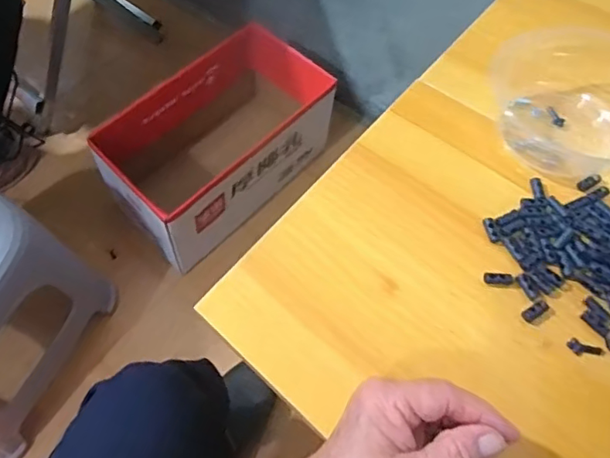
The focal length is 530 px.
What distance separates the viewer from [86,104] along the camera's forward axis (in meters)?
1.105

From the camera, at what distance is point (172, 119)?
89.2 cm

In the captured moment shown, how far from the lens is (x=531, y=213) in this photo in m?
0.435

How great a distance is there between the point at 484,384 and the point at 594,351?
0.076 metres

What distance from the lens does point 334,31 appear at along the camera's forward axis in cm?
91.2

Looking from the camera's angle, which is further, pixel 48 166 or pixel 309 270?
pixel 48 166

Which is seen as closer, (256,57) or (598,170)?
(598,170)

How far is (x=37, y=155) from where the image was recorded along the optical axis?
976 millimetres

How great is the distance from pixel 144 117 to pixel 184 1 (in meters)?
0.534

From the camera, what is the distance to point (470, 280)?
16.31 inches

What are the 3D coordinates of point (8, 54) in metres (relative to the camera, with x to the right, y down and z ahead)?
(-0.464, -0.270, 0.741)

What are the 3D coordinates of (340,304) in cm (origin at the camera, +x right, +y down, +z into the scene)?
(2.2, 4.9, 40.0)

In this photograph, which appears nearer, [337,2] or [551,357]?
[551,357]

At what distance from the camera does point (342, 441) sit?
0.311 meters

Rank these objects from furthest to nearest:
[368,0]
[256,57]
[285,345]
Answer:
[256,57] → [368,0] → [285,345]

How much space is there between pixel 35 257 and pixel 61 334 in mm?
169

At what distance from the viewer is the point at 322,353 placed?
38.5 centimetres

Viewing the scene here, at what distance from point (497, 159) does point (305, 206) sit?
0.536 ft

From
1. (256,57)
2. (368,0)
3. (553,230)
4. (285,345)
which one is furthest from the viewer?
(256,57)

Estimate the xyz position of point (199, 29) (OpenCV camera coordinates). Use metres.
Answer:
(-0.264, -0.495, 1.233)

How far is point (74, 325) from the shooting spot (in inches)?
29.76

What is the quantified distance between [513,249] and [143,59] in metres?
1.072

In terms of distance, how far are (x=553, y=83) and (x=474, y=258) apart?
192 millimetres
